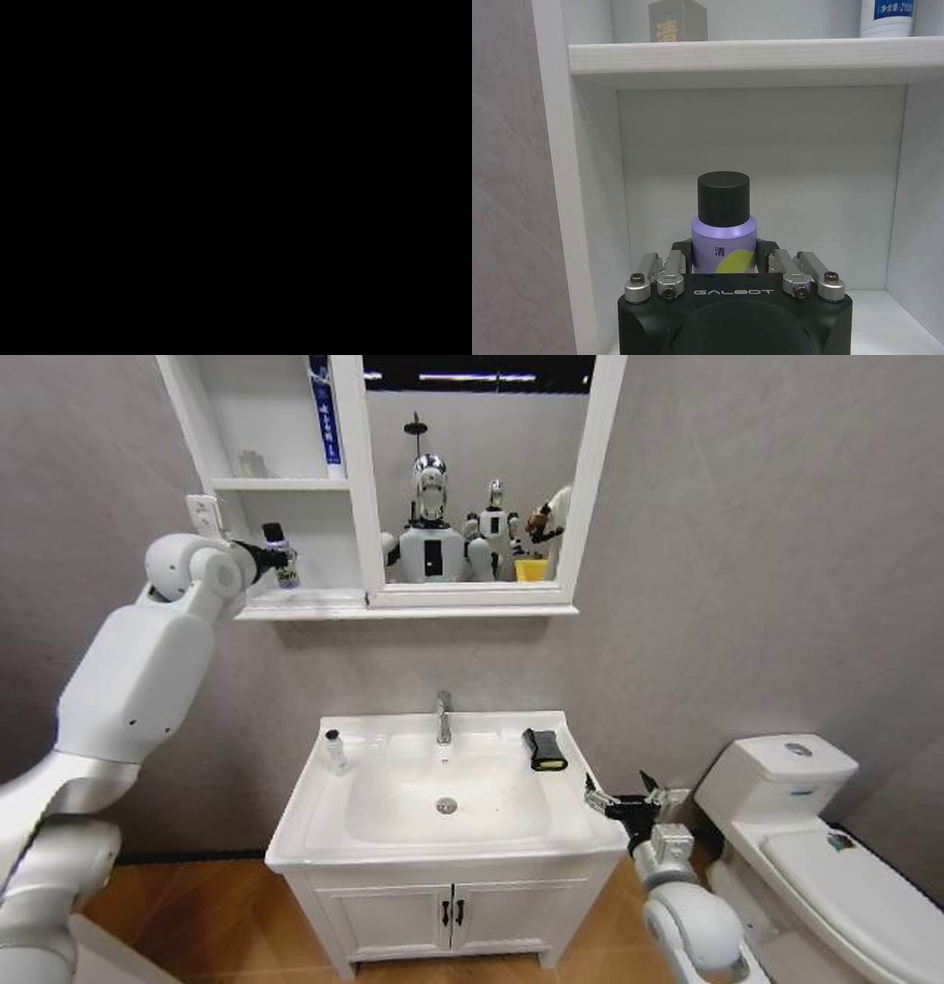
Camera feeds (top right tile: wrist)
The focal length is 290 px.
Ranking point column 500, row 328 and point column 695, row 72 by depth, the farther comes out as point column 500, row 328.
The depth of point column 632, row 10 is 0.247m.
The estimated depth of point column 670, row 166 from the camera is 0.269m.
When point column 553, row 237 and point column 873, row 33 are compared by distance to the camera, the closer is point column 873, row 33.
Looking through the camera, point column 653, row 163 is about 0.268m away.
